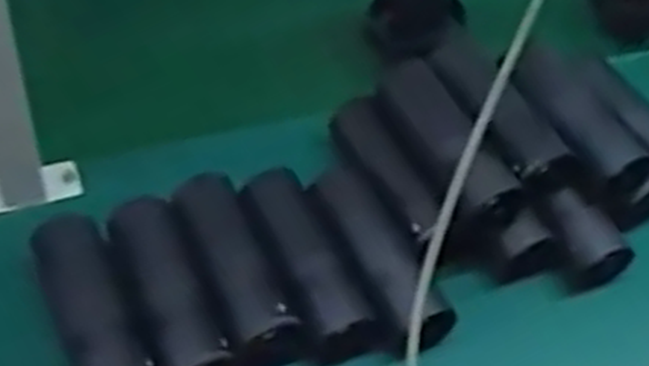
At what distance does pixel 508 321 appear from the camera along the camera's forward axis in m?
0.793

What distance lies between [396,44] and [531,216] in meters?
0.265

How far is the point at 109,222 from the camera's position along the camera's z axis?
77.0cm

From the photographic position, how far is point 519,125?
775 millimetres

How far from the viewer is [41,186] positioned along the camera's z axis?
2.769ft

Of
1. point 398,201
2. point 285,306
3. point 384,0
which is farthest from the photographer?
point 384,0

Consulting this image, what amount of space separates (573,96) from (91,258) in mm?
440

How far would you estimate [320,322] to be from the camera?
71.8 cm

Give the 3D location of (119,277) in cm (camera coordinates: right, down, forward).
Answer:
(-15.5, 7.1, 72.7)

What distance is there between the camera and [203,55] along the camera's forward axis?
40.25 inches

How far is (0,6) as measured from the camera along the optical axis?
685 mm

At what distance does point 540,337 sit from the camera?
78.9 centimetres

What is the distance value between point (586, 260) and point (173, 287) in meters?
0.340

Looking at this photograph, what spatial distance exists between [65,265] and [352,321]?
0.752 feet

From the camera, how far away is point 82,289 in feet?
2.399

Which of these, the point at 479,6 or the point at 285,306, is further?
the point at 479,6

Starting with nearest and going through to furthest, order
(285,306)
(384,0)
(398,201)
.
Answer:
(285,306) → (398,201) → (384,0)

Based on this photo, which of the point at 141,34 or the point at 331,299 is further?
the point at 141,34

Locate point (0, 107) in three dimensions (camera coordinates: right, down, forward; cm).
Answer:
(-25.9, -6.1, 77.2)

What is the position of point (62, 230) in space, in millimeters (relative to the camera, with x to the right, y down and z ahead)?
(-211, 38, 777)

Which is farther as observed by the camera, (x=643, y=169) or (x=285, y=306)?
(x=643, y=169)

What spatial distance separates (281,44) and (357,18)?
0.085 meters

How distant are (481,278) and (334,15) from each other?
0.358 m
